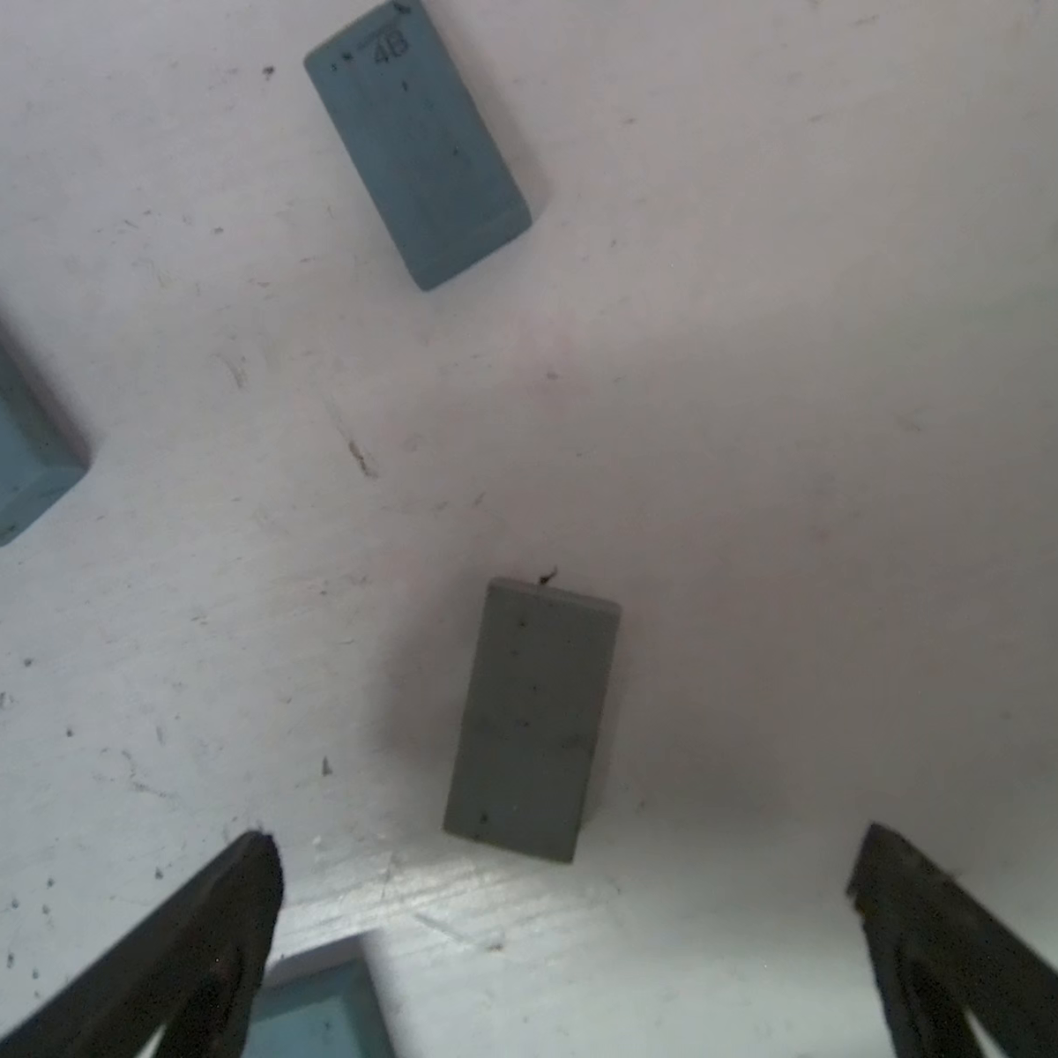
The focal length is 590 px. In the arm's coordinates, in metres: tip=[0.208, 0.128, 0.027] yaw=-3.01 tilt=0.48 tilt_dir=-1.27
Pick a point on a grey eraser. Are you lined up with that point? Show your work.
Grey eraser: pixel (529, 724)
Spot straight below the gripper: (575, 819)
Error right in the picture ~ -0.009 m
Error up in the picture ~ 0.016 m
Picture right, in the arm's axes = (cos(yaw), sin(yaw)) = (cos(-3.01), sin(-3.01)) = (-0.991, -0.131)
Picture up, in the arm's axes = (-sin(yaw), cos(yaw)) = (0.131, -0.991)
Move = error right * picture right + error up * picture up = -0.009 * (-0.991, -0.131) + 0.016 * (0.131, -0.991) = (0.011, -0.015) m
New position = tip + move = (0.208, 0.128) + (0.011, -0.015) = (0.219, 0.113) m
Length of the move = sqrt(0.011**2 + (-0.015)**2) = 0.019 m
Lined up (within 0.02 m)? 0.019 < 0.02, so yes
